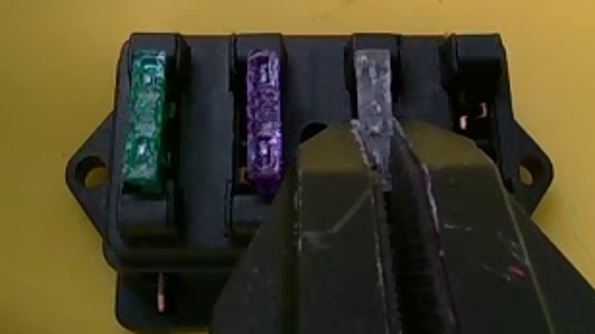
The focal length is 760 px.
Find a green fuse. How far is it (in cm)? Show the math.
Location: (147, 72)
Edges: (142, 192), (148, 51)
Size in the image = sqrt((148 - 142)^2 + (192 - 51)^2) = 141 px
Physical size: about 2.2 cm
Distance from the camera = focal length * physical size / size in the image = 760 * 2.2 / 141 = 11.9 cm
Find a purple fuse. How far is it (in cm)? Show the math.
Location: (263, 149)
Edges: (264, 51), (264, 197)
Size in the image = 197 - 51 = 146 px
Physical size: about 2.4 cm
Distance from the camera = focal length * physical size / size in the image = 760 * 2.4 / 146 = 12.5 cm
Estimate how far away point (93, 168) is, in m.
0.133
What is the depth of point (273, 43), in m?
0.126
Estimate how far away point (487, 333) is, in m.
0.061
